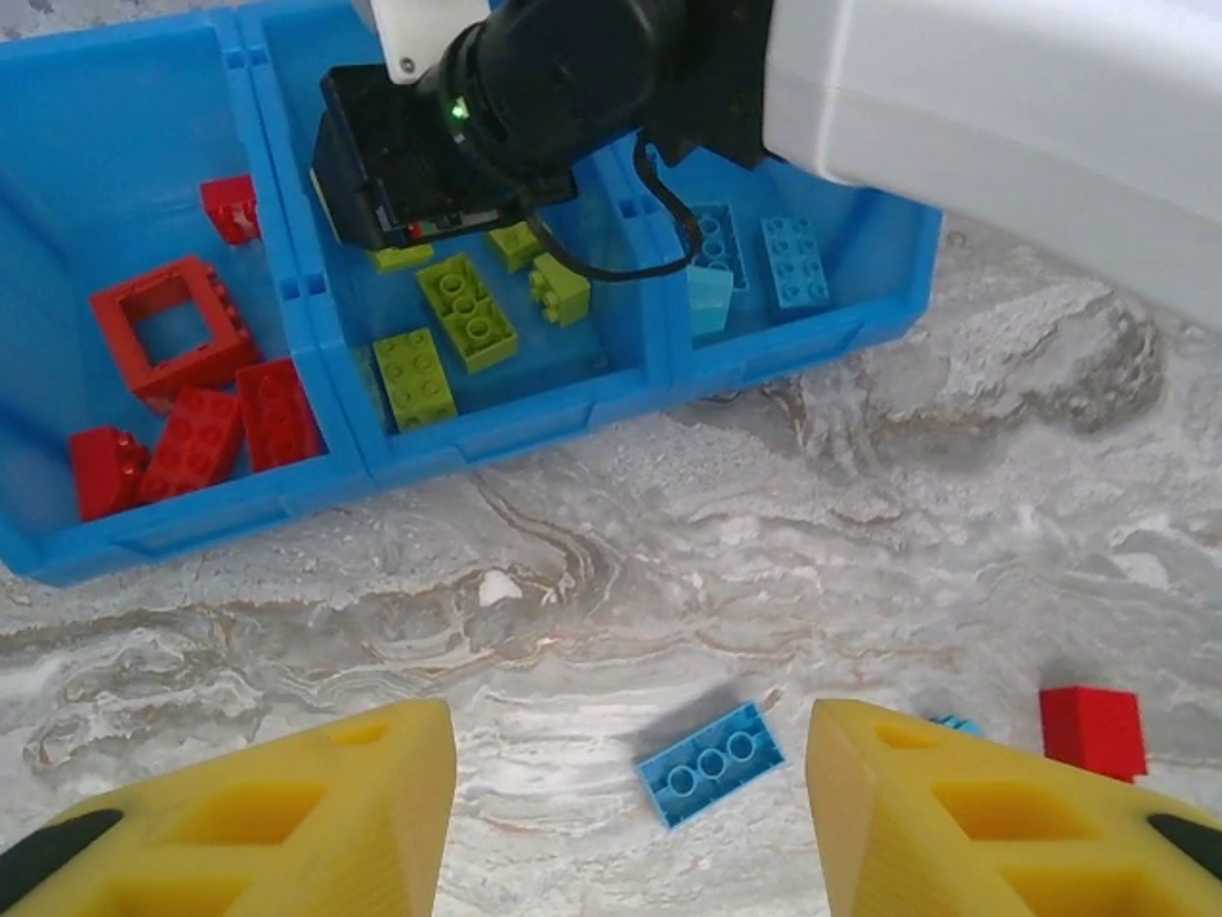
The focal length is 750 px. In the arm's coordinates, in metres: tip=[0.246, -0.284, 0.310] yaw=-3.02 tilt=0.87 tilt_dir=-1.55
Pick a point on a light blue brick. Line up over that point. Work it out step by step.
Light blue brick: at (715, 763)
Where the gripper would land: (559, 776)
Gap right in the image ≈ 0.072 m
Gap up in the image ≈ 0.005 m
Image right, in the arm's axes = (cos(yaw), sin(yaw)) = (cos(-3.02), sin(-3.02)) = (-0.993, -0.121)
Image up, in the arm's axes = (-sin(yaw), cos(yaw)) = (0.121, -0.993)
Move = gap right · image right + gap up · image up = 0.072 · (-0.993, -0.121) + 0.005 · (0.121, -0.993) = (-0.071, -0.014) m
Target = tip + move = (0.246, -0.284) + (-0.071, -0.014) = (0.175, -0.298) m
Length of the move = √((-0.071)² + (-0.014)²) = 0.072 m
Lined up to begin with (within 0.02 m)? 0.072 ≥ 0.02, so no
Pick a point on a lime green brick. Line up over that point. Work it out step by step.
Lime green brick: at (482, 333)
Where the gripper would land: (559, 776)
Gap right in the image ≈ -0.051 m
Gap up in the image ≈ 0.229 m
Image right, in the arm's axes = (cos(yaw), sin(yaw)) = (cos(-3.02), sin(-3.02)) = (-0.993, -0.121)
Image up, in the arm's axes = (-sin(yaw), cos(yaw)) = (0.121, -0.993)
Move = gap right · image right + gap up · image up = -0.051 · (-0.993, -0.121) + 0.229 · (0.121, -0.993) = (0.078, -0.221) m
Target = tip + move = (0.246, -0.284) + (0.078, -0.221) = (0.324, -0.505) m
Length of the move = √(0.078² + (-0.221)²) = 0.234 m
Lined up to begin with (within 0.02 m)? 0.234 ≥ 0.02, so no
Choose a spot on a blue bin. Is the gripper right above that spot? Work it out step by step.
Blue bin: at (125, 115)
Where the gripper would land: (559, 776)
Gap right in the image ≈ -0.234 m
Gap up in the image ≈ 0.308 m
Image right, in the arm's axes = (cos(yaw), sin(yaw)) = (cos(-3.02), sin(-3.02)) = (-0.993, -0.121)
Image up, in the arm's axes = (-sin(yaw), cos(yaw)) = (0.121, -0.993)
Move = gap right · image right + gap up · image up = -0.234 · (-0.993, -0.121) + 0.308 · (0.121, -0.993) = (0.270, -0.278) m
Target = tip + move = (0.246, -0.284) + (0.270, -0.278) = (0.516, -0.562) m
Length of the move = √(0.270² + (-0.278)²) = 0.388 m
Lined up (within 0.02 m)? 0.388 ≥ 0.02, so no
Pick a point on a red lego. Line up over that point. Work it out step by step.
Red lego: at (184, 281)
Where the gripper would land: (559, 776)
Gap right in the image ≈ -0.211 m
Gap up in the image ≈ 0.244 m
Image right, in the arm's axes = (cos(yaw), sin(yaw)) = (cos(-3.02), sin(-3.02)) = (-0.993, -0.121)
Image up, in the arm's axes = (-sin(yaw), cos(yaw)) = (0.121, -0.993)
Move = gap right · image right + gap up · image up = -0.211 · (-0.993, -0.121) + 0.244 · (0.121, -0.993) = (0.239, -0.217) m
Target = tip + move = (0.246, -0.284) + (0.239, -0.217) = (0.485, -0.501) m
Length of the move = √(0.239² + (-0.217)²) = 0.323 m
Lined up to begin with (within 0.02 m)? 0.323 ≥ 0.02, so no
